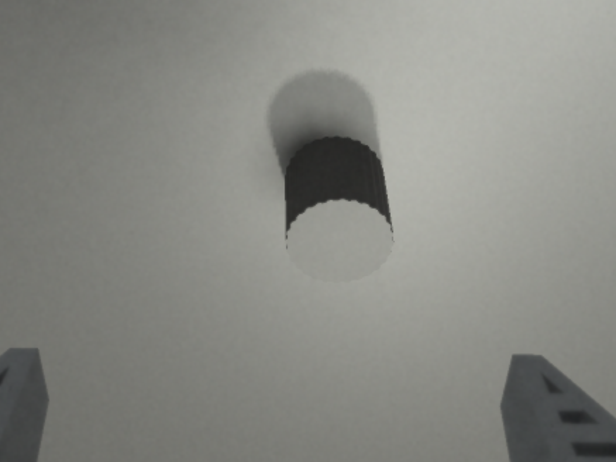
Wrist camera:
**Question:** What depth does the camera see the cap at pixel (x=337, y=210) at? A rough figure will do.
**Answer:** 24 centimeters

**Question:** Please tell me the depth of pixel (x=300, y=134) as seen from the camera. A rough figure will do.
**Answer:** 26 centimeters

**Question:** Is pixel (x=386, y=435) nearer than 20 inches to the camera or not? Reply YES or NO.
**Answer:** YES

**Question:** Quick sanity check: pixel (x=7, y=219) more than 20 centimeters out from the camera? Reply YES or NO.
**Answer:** YES

